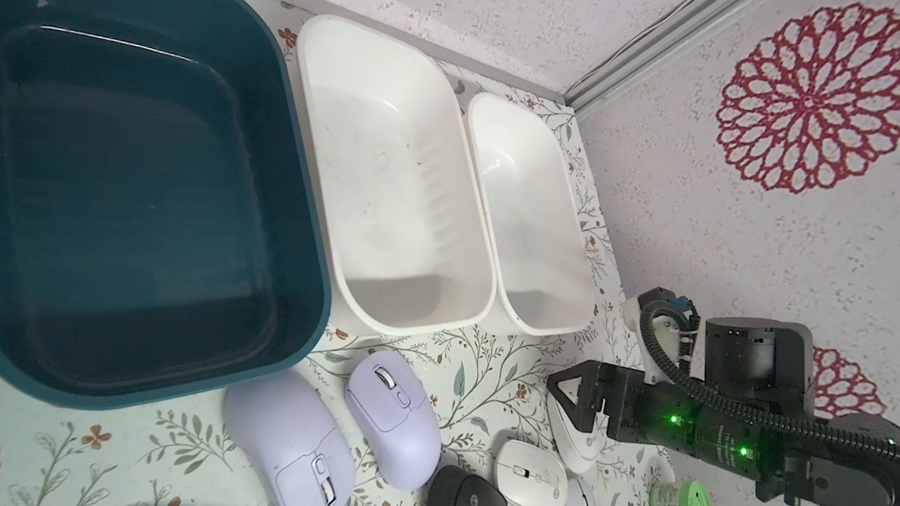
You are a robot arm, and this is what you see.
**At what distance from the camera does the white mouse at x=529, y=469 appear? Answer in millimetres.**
432 millimetres

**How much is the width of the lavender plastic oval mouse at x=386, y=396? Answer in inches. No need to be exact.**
2 inches

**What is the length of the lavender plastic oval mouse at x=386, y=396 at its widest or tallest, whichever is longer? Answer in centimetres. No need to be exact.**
11 centimetres

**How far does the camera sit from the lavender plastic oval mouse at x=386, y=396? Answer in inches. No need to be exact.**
13 inches

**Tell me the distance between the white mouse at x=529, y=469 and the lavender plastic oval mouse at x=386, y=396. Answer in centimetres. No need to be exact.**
18 centimetres

